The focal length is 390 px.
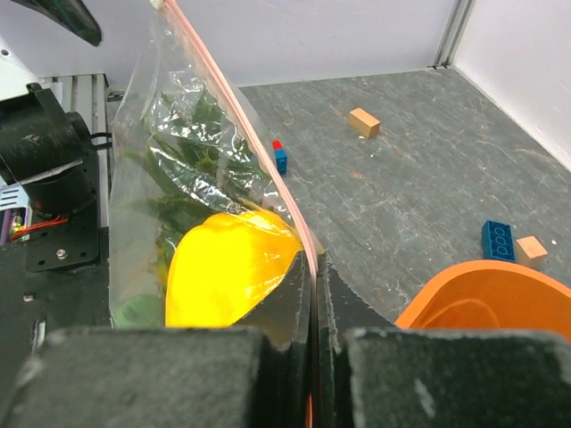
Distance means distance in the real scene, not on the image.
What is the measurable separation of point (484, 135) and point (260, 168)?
62.2 cm

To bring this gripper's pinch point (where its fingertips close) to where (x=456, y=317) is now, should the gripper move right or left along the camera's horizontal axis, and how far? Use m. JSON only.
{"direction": "right", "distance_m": 0.128}

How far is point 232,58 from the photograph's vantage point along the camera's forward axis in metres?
0.752

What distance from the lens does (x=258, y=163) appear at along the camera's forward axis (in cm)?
17.4

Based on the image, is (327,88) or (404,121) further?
(327,88)

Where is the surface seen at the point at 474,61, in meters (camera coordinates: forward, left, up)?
(0.801, -0.410, 0.333)

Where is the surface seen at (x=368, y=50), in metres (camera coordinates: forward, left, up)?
(0.820, -0.180, 0.354)

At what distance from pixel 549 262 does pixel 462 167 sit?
0.194 meters

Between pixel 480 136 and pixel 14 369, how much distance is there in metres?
0.711

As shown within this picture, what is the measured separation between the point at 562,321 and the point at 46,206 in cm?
51.2

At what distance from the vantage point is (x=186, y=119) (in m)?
0.197

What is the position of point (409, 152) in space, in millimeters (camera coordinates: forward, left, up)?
(611, -202, 99)

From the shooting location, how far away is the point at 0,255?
1.456ft

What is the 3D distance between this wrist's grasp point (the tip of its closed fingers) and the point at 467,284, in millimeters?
175

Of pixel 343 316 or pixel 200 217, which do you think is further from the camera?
pixel 200 217

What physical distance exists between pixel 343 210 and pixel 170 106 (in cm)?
35.2

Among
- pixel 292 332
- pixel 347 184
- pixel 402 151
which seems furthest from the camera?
pixel 402 151

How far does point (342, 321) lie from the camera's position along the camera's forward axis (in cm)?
8.1

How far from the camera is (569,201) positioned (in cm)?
55.6

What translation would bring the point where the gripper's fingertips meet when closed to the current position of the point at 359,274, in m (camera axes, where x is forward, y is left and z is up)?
(0.304, -0.077, -0.054)

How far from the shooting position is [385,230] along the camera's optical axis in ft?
1.640

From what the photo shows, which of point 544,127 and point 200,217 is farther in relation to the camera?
point 544,127

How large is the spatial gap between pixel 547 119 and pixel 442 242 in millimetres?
383

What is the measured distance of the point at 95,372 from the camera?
0.109 ft

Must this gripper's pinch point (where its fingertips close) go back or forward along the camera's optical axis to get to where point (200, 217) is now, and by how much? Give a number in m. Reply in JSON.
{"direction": "forward", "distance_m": 0.048}

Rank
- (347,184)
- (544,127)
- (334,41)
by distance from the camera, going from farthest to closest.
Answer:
(334,41)
(544,127)
(347,184)

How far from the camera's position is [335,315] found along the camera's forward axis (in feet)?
0.277
